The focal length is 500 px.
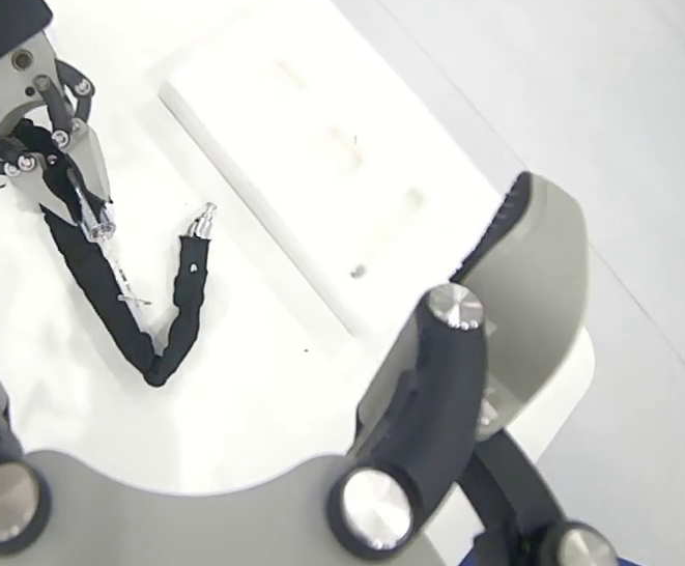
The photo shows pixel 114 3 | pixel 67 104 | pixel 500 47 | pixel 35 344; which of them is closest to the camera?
pixel 67 104

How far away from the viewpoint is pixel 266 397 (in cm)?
48.0

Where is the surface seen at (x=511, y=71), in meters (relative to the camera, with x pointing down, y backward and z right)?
(-0.610, -1.487, 0.495)

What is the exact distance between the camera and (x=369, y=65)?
1.657 ft

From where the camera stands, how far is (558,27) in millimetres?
1589

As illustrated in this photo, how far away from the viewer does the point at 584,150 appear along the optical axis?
61.32 inches

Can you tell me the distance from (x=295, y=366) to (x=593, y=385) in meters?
1.185

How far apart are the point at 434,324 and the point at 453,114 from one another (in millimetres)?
1402

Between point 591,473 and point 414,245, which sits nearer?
point 414,245

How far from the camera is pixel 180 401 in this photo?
44.5 cm

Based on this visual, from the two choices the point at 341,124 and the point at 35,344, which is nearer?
the point at 35,344

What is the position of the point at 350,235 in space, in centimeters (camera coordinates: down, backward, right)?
(-4.5, -49.3, 0.6)

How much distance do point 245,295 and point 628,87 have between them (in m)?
1.673

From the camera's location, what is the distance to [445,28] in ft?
4.628

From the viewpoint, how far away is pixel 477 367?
0.089 metres

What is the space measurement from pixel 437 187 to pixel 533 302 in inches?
17.80

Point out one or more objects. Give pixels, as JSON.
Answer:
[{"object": "black sleeved cable", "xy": [189, 305]}]

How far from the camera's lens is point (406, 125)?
0.522 metres
